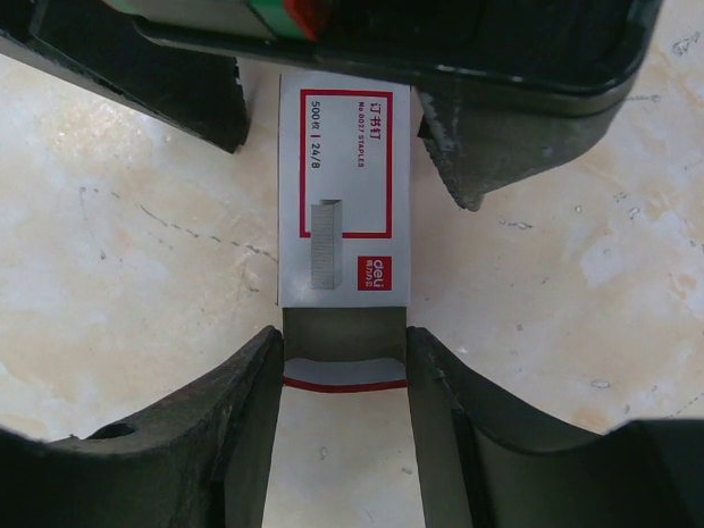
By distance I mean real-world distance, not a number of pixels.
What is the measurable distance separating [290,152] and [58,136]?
74mm

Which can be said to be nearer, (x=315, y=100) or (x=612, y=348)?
(x=315, y=100)

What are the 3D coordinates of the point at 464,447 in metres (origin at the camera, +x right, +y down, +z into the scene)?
(0.017, 0.028, 0.073)

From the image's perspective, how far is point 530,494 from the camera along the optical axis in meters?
0.05

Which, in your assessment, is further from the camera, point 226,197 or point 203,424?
point 226,197

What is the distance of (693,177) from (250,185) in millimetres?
147

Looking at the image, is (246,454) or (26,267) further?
(26,267)

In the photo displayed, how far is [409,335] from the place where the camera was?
0.453ft

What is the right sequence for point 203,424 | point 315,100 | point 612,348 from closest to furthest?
point 203,424 → point 315,100 → point 612,348

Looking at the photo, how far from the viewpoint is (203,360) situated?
158 millimetres

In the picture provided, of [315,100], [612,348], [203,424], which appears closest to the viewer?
[203,424]

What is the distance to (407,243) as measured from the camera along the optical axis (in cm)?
14.4

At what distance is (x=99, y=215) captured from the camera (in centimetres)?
15.5

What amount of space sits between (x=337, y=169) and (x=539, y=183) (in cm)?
6.8

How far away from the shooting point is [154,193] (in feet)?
0.51

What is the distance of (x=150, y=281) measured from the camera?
0.16 metres

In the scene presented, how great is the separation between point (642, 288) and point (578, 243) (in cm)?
2.7

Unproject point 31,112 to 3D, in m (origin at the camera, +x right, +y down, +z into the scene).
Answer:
(-0.099, -0.047, 0.152)

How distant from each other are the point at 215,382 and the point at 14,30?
74 millimetres

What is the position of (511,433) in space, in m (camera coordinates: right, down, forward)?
(0.023, 0.025, 0.070)

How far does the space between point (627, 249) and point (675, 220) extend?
0.75 inches

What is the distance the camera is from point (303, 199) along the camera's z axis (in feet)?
0.47

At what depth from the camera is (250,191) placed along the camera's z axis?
15.6 cm
